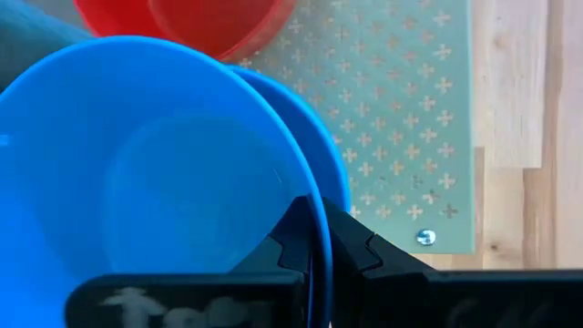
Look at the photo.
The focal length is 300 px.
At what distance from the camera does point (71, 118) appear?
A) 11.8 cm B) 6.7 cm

A

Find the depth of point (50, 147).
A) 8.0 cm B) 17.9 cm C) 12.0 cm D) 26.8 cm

C

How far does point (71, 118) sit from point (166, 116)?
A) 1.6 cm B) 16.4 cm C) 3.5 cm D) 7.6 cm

C

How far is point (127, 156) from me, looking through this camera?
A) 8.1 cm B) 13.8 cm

B

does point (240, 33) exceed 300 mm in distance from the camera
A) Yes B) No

B

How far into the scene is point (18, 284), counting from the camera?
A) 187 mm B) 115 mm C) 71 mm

B

